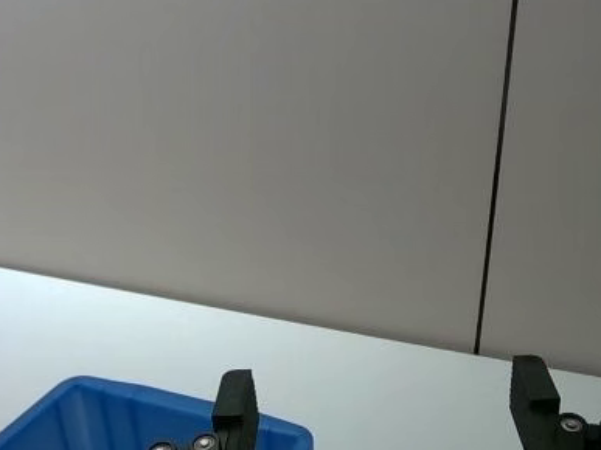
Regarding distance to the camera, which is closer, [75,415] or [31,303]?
[75,415]

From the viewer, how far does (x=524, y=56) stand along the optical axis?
0.454m

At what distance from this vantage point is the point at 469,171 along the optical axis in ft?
1.648

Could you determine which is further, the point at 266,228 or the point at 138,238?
the point at 138,238

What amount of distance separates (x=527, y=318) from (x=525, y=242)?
0.074 metres

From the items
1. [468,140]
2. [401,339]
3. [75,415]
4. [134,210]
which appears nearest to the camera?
[75,415]

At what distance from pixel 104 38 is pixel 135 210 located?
0.553 ft

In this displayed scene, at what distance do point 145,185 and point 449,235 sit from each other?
30.4 cm

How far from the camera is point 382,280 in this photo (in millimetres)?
570

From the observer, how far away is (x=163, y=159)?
607 mm

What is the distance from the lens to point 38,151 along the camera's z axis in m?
0.657

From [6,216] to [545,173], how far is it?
22.32 inches

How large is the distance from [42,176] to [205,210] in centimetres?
18.8

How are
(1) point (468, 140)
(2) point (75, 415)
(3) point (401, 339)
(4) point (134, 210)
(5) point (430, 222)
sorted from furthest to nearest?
(4) point (134, 210)
(3) point (401, 339)
(5) point (430, 222)
(1) point (468, 140)
(2) point (75, 415)

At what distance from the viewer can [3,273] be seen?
701 mm

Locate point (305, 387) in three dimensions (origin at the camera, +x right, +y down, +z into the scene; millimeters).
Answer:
(5, 137, 519)

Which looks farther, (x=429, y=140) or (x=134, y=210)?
(x=134, y=210)

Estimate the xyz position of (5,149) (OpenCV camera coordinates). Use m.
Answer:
(-0.306, -0.079, 0.671)

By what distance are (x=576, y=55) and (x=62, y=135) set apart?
0.488 meters

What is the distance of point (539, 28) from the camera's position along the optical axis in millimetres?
443

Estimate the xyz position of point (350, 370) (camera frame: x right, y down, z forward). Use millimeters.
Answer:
(45, 128, 536)

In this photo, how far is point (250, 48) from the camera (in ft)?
1.753

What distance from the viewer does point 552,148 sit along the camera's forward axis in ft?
1.544
